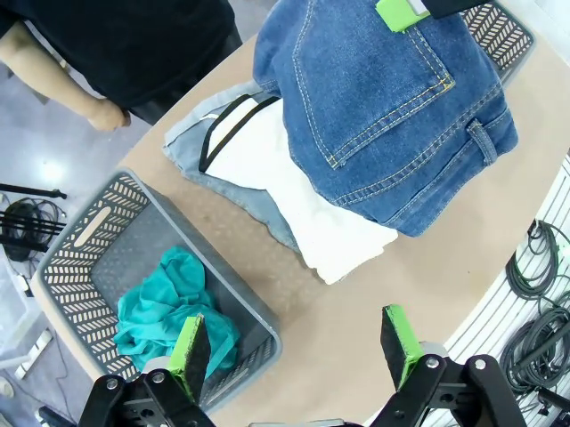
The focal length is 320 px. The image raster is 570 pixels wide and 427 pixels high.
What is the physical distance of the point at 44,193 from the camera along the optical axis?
1.257m

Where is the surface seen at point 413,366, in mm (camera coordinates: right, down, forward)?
(42, 49, 91)

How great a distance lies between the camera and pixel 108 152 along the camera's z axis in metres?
1.457

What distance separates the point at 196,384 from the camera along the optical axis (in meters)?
0.111

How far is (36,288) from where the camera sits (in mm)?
491

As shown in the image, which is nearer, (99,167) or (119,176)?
(119,176)

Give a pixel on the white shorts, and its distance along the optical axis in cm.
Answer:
[303, 197], 42.3 cm

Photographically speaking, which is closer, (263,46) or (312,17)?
(312,17)

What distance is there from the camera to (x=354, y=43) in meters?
0.209

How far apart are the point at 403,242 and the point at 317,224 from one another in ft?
0.497

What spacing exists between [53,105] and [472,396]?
2204mm

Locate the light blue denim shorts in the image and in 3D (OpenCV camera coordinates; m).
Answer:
(192,147), at (-0.138, -0.103, 0.470)

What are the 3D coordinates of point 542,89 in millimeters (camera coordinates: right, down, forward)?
(548, -266, 482)

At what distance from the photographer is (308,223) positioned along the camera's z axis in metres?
0.409

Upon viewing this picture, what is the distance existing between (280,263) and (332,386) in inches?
8.24

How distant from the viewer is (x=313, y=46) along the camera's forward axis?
0.244 m

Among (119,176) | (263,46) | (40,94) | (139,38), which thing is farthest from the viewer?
(40,94)

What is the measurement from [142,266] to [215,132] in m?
0.241

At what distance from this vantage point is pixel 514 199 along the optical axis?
0.460 meters
